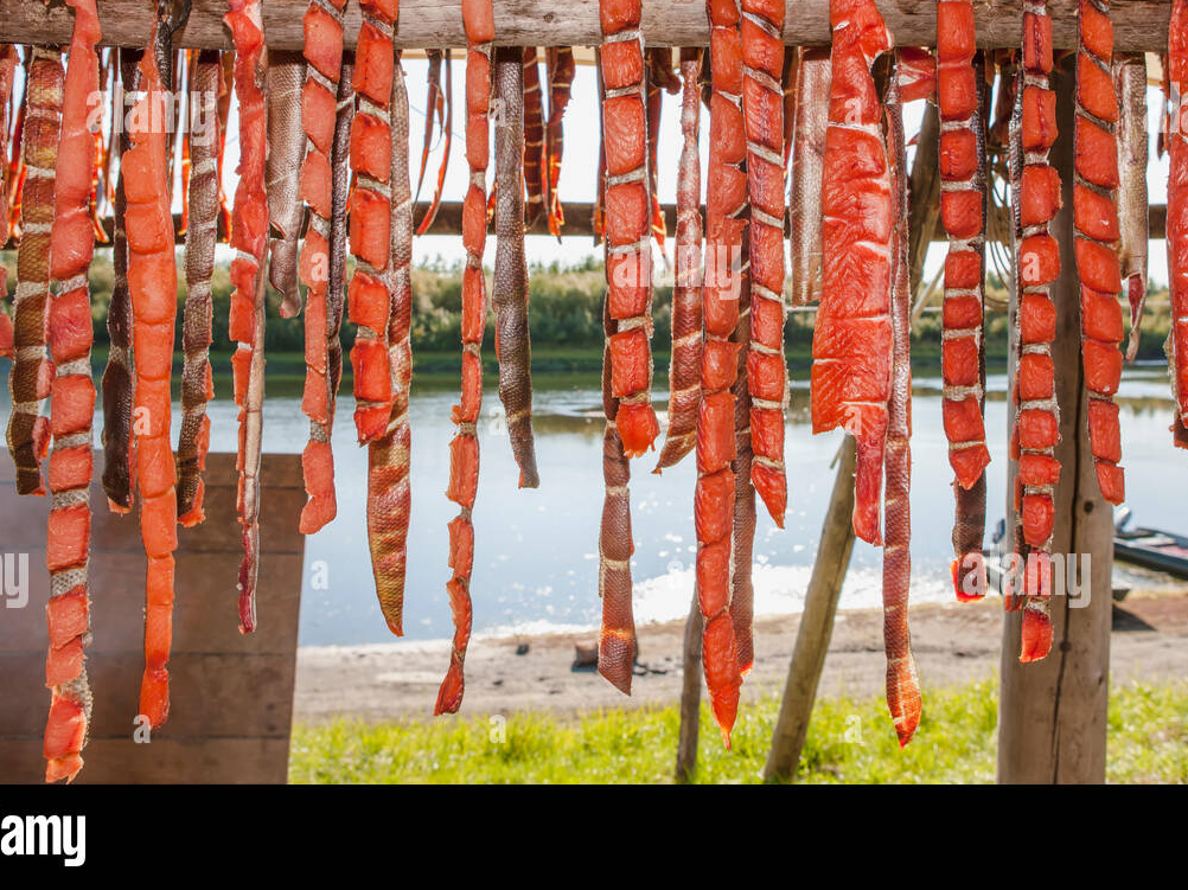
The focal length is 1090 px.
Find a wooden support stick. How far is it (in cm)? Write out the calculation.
Position in the image: (1084, 535)
Opposite edges: (1053, 781), (1072, 65)
Apparent size = sqrt((1072 - 1053)^2 + (781 - 65)^2) = 716 px
True size ≈ 91.2 cm
Distance = focal length * true size / apparent size = 1090 * 91.2 / 716 = 138.8 cm
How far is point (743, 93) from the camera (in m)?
0.880
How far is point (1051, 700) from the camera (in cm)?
138.7
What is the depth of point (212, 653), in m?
1.617
